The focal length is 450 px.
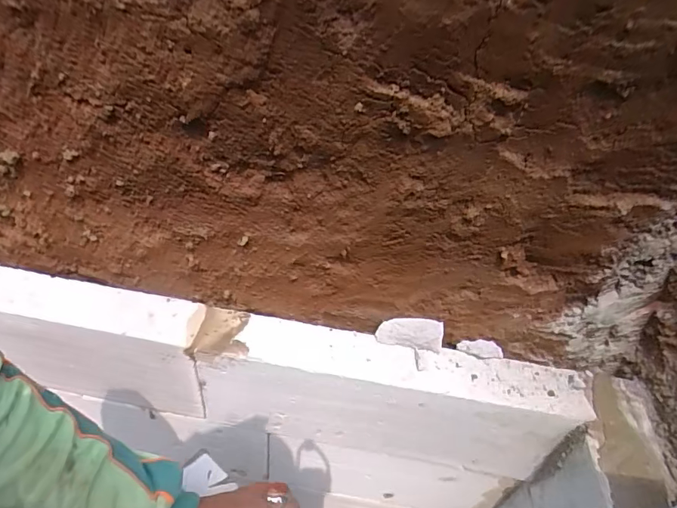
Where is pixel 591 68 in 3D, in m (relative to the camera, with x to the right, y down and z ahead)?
(0.231, -0.169, 0.411)

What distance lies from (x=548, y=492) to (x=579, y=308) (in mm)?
265

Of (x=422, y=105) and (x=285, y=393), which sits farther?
(x=285, y=393)

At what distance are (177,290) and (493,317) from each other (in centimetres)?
44.1

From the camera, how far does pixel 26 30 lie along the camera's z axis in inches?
17.67

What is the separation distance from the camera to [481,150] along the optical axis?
464 millimetres

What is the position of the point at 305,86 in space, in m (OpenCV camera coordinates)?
(-0.032, -0.164, 0.440)

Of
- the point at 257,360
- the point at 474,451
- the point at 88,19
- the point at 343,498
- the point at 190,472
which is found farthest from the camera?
the point at 343,498

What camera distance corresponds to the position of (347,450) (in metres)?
0.718

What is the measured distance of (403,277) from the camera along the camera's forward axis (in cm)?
58.1

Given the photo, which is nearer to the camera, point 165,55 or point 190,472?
point 165,55

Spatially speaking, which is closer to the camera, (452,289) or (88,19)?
(88,19)

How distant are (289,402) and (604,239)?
1.511 feet

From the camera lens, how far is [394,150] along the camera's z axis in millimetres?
468

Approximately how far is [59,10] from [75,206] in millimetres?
234

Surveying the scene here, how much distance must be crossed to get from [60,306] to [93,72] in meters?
0.321

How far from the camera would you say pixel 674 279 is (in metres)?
0.555

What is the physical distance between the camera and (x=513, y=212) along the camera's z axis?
507 mm

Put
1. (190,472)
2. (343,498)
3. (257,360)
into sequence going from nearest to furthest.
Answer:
(190,472)
(257,360)
(343,498)

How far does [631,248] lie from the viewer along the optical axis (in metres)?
0.527

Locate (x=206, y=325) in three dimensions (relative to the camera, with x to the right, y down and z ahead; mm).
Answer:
(-179, 97, 611)

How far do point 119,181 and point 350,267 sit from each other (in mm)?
299

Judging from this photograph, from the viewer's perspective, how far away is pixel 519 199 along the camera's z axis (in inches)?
19.60
